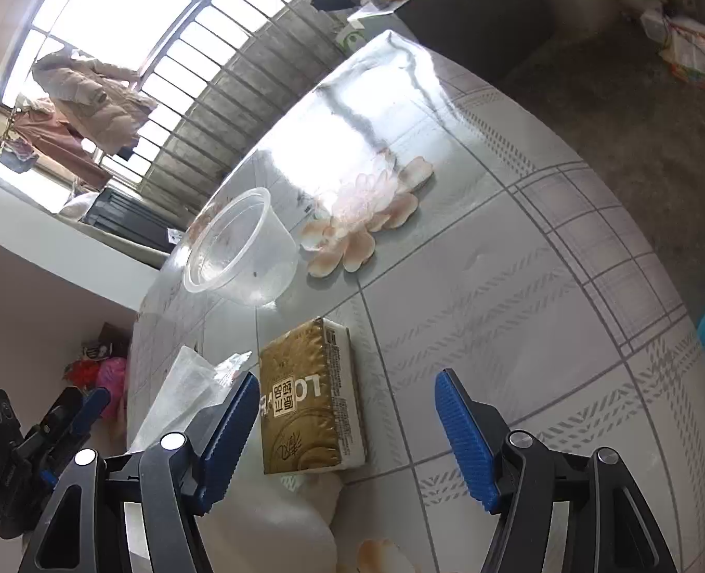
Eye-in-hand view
Prompt: Need depth of pixel <338, 307> from the camera. [centimetres] Just the number.
Response: 21.0

Prompt: Can you tell if pixel <430, 61> is closer to the camera than pixel <426, 374>? True or false?
Response: false

Prompt: Which of pixel <276, 116> or pixel <449, 177> is the shorter distance from the camera?
Response: pixel <449, 177>

Prompt: Taking 30 centimetres as the threshold, is pixel <530, 148> beyond it from the camera? True or false?
Response: false

Prompt: Pixel <111, 355> — depth (centimetres)? Just the number.
Response: 108.6

Prompt: What distance separates pixel <430, 61> from pixel <111, 355> (centimetres)? Just the number.
Response: 149.8

